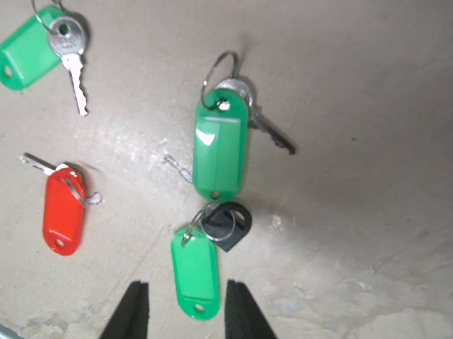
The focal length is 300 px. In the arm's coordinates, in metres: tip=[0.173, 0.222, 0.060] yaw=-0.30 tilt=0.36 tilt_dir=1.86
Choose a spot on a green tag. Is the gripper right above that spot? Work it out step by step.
Green tag: pixel (195, 259)
Where the gripper would land: (206, 234)
Offset right in the image ≈ -0.005 m
Offset up in the image ≈ -0.014 m
Image right, in the arm's axes = (cos(yaw), sin(yaw)) = (cos(-0.30), sin(-0.30)) = (0.955, -0.296)
Image up, in the arm's axes = (-sin(yaw), cos(yaw)) = (0.296, 0.955)
Move = offset right × image right + offset up × image up = -0.005 × (0.955, -0.296) + (-0.014) × (0.296, 0.955) = (-0.009, -0.012) m
Target = tip + move = (0.173, 0.222) + (-0.009, -0.012) = (0.164, 0.210) m
Length of the move = √((-0.009)² + (-0.012)²) = 0.015 m
Lined up (within 0.02 m)? 0.015 < 0.02, so yes
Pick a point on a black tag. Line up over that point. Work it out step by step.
Black tag: pixel (227, 223)
Where the gripper would land: (206, 234)
Offset right in the image ≈ 0.010 m
Offset up in the image ≈ 0.006 m
Image right, in the arm's axes = (cos(yaw), sin(yaw)) = (cos(-0.30), sin(-0.30)) = (0.955, -0.296)
Image up, in the arm's axes = (-sin(yaw), cos(yaw)) = (0.296, 0.955)
Move = offset right × image right + offset up × image up = 0.010 × (0.955, -0.296) + 0.006 × (0.296, 0.955) = (0.011, 0.003) m
Target = tip + move = (0.173, 0.222) + (0.011, 0.003) = (0.184, 0.225) m
Length of the move = √(0.011² + 0.003²) = 0.011 m
Lined up to begin with (within 0.02 m)? 0.011 < 0.02, so yes
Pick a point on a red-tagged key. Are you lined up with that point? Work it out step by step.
Red-tagged key: pixel (64, 186)
Where the gripper would land: (206, 234)
Offset right in the image ≈ -0.071 m
Offset up in the image ≈ 0.018 m
Image right, in the arm's axes = (cos(yaw), sin(yaw)) = (cos(-0.30), sin(-0.30)) = (0.955, -0.296)
Image up, in the arm's axes = (-sin(yaw), cos(yaw)) = (0.296, 0.955)
Move = offset right × image right + offset up × image up = -0.071 × (0.955, -0.296) + 0.018 × (0.296, 0.955) = (-0.062, 0.038) m
Target = tip + move = (0.173, 0.222) + (-0.062, 0.038) = (0.111, 0.260) m
Length of the move = √((-0.062)² + 0.038²) = 0.073 m
Lined up (within 0.02 m)? 0.073 ≥ 0.02, so no
